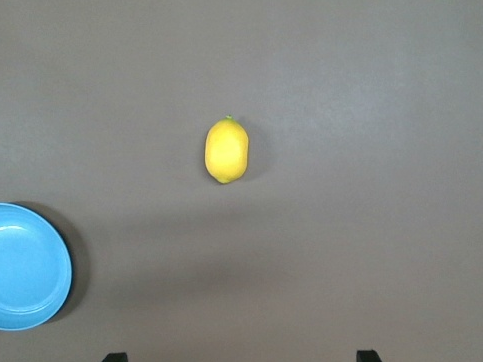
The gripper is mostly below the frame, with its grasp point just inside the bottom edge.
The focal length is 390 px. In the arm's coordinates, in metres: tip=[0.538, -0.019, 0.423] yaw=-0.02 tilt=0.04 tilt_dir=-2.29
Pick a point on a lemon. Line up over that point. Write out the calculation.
Lemon: pixel (228, 139)
Going straight down, the gripper lands at: (266, 214)
Offset right in the image ≈ -0.048 m
Offset up in the image ≈ 0.108 m
Image right, in the arm's axes = (cos(yaw), sin(yaw)) = (cos(-0.02), sin(-0.02)) = (1.000, -0.020)
Image up, in the arm's axes = (-sin(yaw), cos(yaw)) = (0.020, 1.000)
Move = offset right × image right + offset up × image up = -0.048 × (1.000, -0.020) + 0.108 × (0.020, 1.000) = (-0.046, 0.109) m
New position = tip + move = (0.538, -0.019) + (-0.046, 0.109) = (0.492, 0.090) m
Distance to move = √((-0.046)² + 0.109²) = 0.118 m
Lined up already (within 0.02 m)? 0.118 ≥ 0.02, so no
